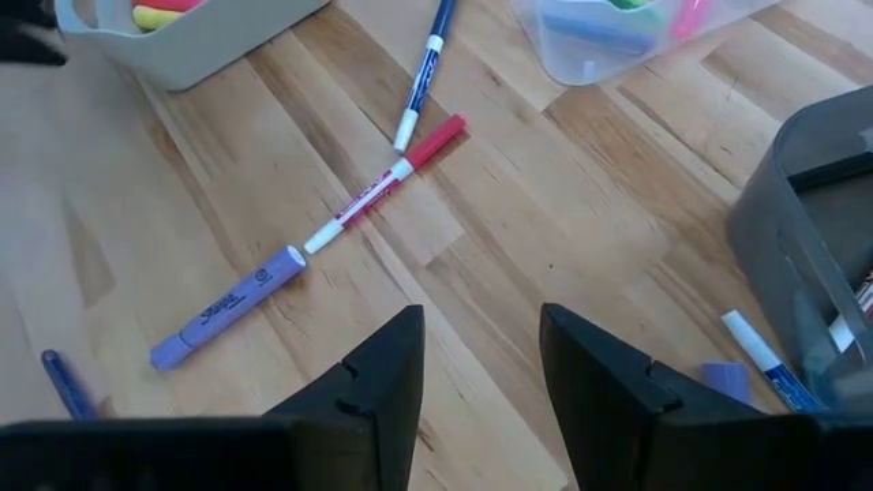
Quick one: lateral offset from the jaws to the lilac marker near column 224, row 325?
155mm left
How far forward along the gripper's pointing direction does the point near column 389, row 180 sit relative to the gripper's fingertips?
approx. 194mm
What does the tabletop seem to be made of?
It seems to be made of wood.
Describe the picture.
A black gripper is over a wooden surface with scattered markers and a few plastic bins around the edges.
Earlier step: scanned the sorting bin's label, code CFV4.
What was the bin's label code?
CFV4
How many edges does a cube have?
Twelve edges
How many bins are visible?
There are three bins.
